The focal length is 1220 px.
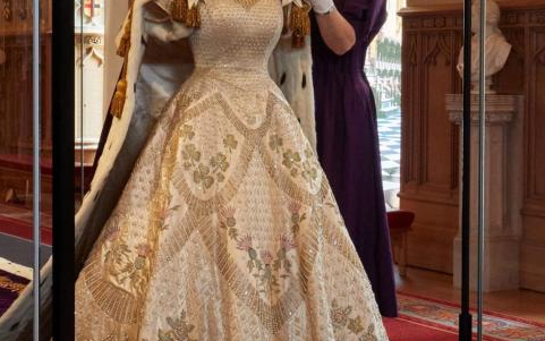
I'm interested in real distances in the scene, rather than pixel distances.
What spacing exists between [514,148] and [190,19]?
324 cm

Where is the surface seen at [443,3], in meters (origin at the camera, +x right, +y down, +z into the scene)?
(0.84, -0.82, 5.98)

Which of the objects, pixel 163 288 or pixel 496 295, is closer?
pixel 163 288

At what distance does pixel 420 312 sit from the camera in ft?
15.6

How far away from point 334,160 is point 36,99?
160 cm

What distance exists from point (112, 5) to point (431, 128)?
2872 mm

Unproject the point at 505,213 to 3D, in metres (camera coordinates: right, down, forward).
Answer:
(1.17, 0.21, 6.16)

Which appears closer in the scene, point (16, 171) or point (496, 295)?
point (16, 171)

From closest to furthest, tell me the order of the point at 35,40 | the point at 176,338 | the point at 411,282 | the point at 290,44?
the point at 35,40
the point at 176,338
the point at 290,44
the point at 411,282

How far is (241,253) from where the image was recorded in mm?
3192

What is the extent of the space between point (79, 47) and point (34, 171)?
0.49 m

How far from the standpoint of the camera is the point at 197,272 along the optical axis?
10.3ft

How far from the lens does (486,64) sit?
617cm

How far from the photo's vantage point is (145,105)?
3410 millimetres

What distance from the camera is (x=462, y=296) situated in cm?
437

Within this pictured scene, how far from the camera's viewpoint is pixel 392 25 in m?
4.31

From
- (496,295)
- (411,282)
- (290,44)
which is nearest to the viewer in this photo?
(290,44)

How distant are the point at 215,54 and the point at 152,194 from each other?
0.46 metres

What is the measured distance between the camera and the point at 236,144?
330 cm

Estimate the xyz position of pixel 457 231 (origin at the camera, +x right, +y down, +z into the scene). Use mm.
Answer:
(724, 239, 4817)

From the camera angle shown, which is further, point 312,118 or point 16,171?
point 312,118

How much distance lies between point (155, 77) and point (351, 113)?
69cm

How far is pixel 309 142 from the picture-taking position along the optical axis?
3.59 m
